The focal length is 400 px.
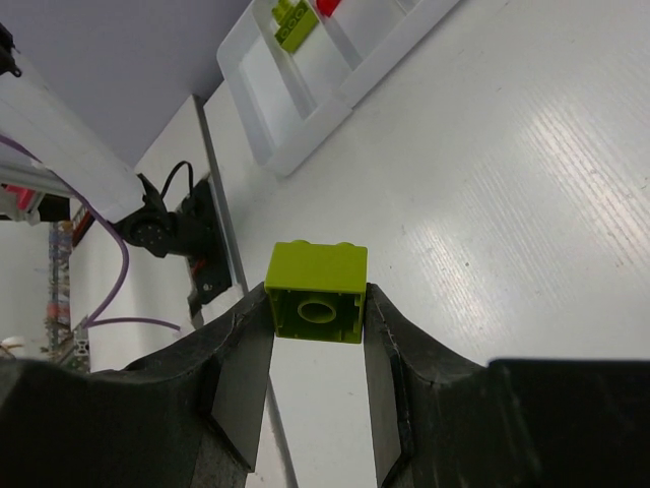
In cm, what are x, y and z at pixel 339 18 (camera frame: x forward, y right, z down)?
(51.3, 0.9, -28.9)

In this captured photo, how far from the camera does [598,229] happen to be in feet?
0.966

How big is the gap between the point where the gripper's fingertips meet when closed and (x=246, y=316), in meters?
0.046

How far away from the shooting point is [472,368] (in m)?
0.071

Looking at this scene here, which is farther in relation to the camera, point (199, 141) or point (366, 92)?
point (199, 141)

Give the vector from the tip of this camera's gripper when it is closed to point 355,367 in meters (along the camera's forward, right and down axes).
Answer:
(0.262, 0.029, 0.111)

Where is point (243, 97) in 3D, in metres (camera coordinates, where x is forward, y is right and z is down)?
(0.598, -0.135, -0.217)

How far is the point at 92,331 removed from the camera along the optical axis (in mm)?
867

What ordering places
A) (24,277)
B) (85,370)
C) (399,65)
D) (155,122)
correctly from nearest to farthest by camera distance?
(399,65) < (155,122) < (85,370) < (24,277)

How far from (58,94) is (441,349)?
31.47 inches

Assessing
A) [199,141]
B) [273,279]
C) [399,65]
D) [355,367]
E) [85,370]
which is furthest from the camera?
[85,370]

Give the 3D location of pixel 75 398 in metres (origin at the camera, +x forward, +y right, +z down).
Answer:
(0.040, -0.026, 0.016)

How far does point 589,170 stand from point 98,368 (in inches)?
36.08

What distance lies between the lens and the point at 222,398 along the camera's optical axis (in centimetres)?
7.9

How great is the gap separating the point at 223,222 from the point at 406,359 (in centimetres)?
55.9

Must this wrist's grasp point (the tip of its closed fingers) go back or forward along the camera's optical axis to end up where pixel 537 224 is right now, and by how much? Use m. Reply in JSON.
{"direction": "forward", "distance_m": 0.173}

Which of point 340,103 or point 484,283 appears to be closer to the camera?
point 484,283

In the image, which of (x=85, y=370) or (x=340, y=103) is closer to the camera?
(x=340, y=103)

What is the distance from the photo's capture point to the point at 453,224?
0.370 metres

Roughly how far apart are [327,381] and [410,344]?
369 millimetres

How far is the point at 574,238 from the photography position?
0.997 ft

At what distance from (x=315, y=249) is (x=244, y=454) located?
0.213 ft

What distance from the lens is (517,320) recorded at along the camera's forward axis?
320mm

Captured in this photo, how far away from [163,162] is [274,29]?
34.2 cm

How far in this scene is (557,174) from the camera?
32.0cm

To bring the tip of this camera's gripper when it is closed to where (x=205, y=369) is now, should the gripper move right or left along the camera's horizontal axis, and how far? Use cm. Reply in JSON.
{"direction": "left", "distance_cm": 1.8}

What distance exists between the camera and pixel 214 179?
640 millimetres
